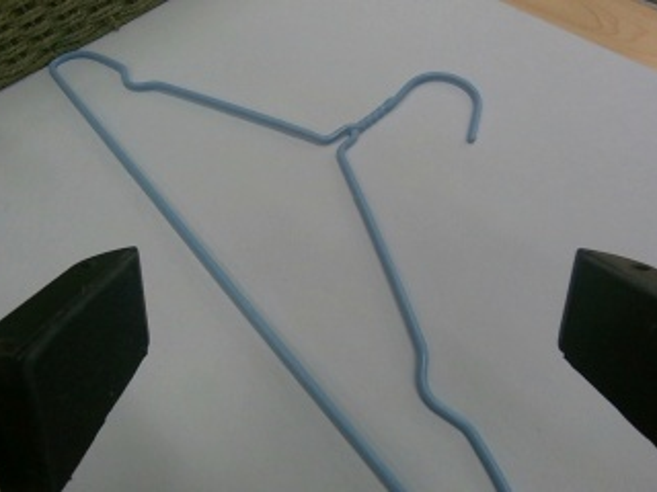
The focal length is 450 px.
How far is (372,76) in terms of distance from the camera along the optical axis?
0.982 ft

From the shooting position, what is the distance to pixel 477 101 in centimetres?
28.4

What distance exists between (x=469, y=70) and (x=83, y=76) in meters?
0.27

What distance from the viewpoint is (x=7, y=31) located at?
28.2cm

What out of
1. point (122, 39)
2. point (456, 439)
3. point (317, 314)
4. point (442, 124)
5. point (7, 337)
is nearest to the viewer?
point (7, 337)

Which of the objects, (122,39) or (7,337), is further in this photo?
(122,39)

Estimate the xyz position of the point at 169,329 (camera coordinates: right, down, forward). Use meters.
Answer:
(-0.078, 0.041, 0.216)

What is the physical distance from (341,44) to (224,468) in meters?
0.28

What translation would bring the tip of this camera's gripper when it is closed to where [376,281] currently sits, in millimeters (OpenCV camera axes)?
(20, 12, 114)

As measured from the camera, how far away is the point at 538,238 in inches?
9.35

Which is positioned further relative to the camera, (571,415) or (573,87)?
(573,87)

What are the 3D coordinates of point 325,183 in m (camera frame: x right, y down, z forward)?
(-0.002, -0.036, 0.257)

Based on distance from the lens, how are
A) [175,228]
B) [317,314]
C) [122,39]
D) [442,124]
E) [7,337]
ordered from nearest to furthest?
[7,337] → [317,314] → [175,228] → [442,124] → [122,39]

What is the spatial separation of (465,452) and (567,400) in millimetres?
51

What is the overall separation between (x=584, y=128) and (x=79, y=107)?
1.050 ft

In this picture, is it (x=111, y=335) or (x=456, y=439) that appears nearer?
(x=111, y=335)

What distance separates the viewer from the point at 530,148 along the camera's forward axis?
0.876 feet

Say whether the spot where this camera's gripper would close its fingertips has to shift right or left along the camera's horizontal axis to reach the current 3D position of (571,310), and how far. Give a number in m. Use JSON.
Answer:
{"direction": "right", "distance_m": 0.046}

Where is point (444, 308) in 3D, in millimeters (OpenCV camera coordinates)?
(56, 30, 219)

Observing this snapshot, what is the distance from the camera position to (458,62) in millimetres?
304

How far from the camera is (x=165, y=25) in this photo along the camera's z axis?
1.079 feet

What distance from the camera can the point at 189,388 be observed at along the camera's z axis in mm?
202

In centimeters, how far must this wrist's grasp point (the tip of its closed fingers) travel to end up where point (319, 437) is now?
11.0

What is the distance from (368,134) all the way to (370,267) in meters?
0.09

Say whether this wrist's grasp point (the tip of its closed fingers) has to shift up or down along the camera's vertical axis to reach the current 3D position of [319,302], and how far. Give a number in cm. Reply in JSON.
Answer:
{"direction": "down", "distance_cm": 2.2}

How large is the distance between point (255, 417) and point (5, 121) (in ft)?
0.84

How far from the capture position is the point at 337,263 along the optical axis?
0.23m
